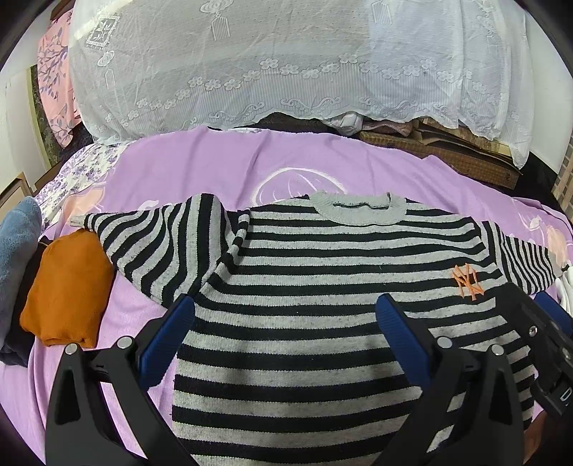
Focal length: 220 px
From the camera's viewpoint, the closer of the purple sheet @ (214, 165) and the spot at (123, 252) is the spot at (123, 252).
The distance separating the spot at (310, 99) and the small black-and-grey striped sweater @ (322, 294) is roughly 56.3 centimetres.
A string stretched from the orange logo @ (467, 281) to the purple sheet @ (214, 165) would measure 47.7 centimetres.
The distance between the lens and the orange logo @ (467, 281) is 21.5 centimetres.
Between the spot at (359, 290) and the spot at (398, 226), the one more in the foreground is the spot at (359, 290).
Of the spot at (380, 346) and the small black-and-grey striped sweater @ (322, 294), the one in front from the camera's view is the spot at (380, 346).
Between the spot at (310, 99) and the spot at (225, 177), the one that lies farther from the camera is the spot at (310, 99).
